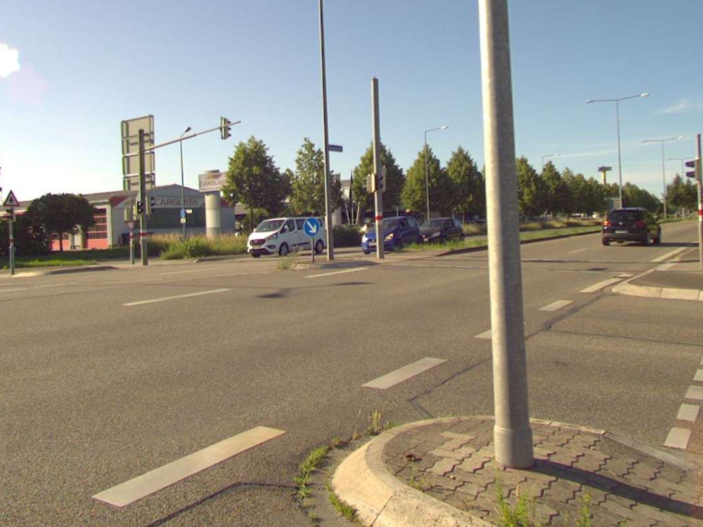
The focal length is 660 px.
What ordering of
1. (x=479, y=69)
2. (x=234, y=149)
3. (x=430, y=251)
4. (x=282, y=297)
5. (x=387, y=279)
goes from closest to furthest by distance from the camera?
1. (x=479, y=69)
2. (x=282, y=297)
3. (x=387, y=279)
4. (x=430, y=251)
5. (x=234, y=149)

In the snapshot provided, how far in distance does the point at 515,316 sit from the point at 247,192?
4245cm

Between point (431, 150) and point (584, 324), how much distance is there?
231ft

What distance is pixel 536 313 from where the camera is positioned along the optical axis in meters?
10.9

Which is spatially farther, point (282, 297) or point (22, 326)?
point (282, 297)

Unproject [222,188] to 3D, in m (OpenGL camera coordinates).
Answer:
(-10.33, 5.83, -51.69)

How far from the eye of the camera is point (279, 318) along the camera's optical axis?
10.6m

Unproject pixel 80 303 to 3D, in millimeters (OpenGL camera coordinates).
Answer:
(-5412, -793, -12741)

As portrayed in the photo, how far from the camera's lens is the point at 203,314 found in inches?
434

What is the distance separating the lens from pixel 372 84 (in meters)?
23.1

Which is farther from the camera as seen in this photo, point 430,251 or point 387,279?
point 430,251

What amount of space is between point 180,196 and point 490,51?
60413 mm

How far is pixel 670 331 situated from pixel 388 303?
4.72 m

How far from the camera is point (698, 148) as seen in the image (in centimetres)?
1848

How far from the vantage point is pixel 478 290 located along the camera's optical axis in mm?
14243

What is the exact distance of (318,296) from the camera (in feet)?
43.8

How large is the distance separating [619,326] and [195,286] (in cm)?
968

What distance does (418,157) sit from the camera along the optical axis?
3075 inches

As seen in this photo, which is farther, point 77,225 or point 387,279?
point 77,225

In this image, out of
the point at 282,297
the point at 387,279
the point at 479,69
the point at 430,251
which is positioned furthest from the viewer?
the point at 430,251

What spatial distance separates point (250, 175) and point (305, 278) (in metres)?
32.4

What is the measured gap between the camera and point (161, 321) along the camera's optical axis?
1029cm

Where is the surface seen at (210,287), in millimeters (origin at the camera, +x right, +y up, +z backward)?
(-3340, -567, -15345)
